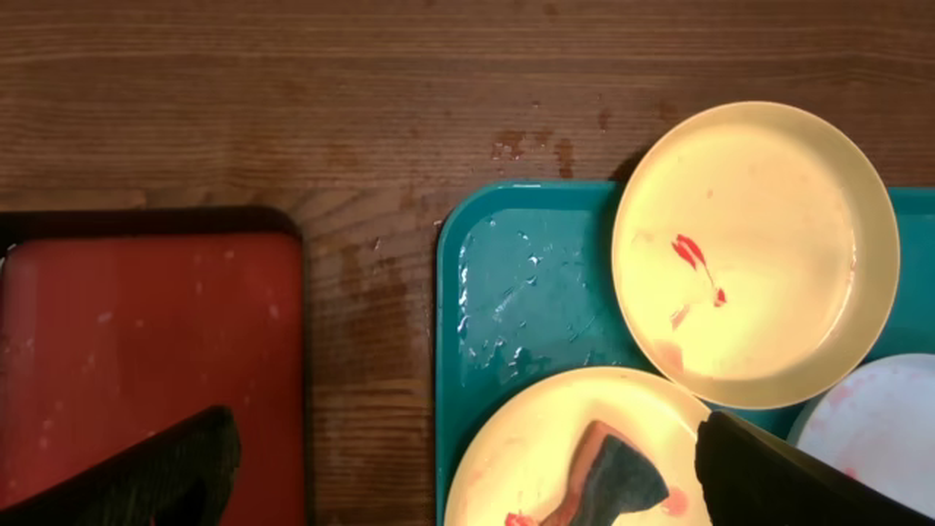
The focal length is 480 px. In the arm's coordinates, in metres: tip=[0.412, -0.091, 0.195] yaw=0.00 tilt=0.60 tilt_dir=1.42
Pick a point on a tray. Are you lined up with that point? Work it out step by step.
Tray: at (531, 326)
Going straight down, the gripper lands at: (435, 363)
Gap right in the image ≈ 0.060 m
Gap up in the image ≈ 0.023 m
Image right, in the arm's axes = (cos(yaw), sin(yaw)) = (cos(0.00), sin(0.00)) = (1.000, 0.000)
Image up, in the arm's axes = (-sin(yaw), cos(yaw)) = (0.000, 1.000)
Move = gap right × image right + gap up × image up = 0.060 × (1.000, 0.000) + 0.023 × (0.000, 1.000) = (0.060, 0.023) m
Target = tip + move = (0.412, -0.091) + (0.060, 0.023) = (0.472, -0.068) m
Distance to move = √(0.060² + 0.023²) = 0.064 m
Lined up (within 0.02 m)? 0.064 ≥ 0.02, so no
